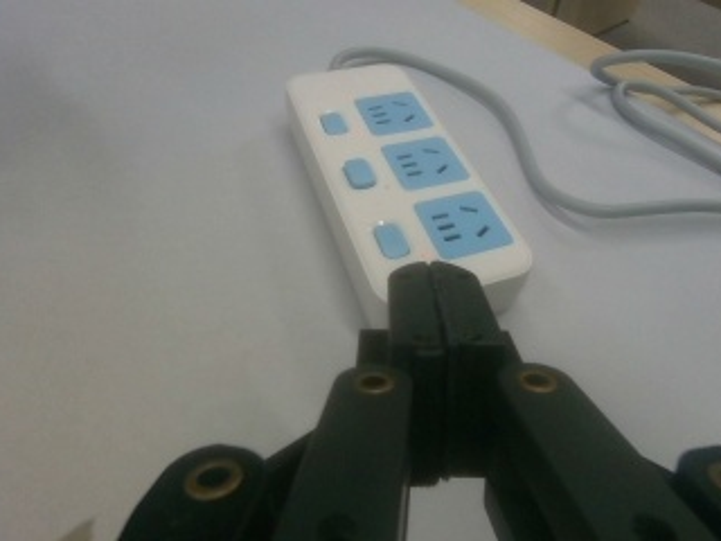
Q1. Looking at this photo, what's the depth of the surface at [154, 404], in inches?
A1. About 7.4 in from the camera.

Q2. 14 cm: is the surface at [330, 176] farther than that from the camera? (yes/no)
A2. yes

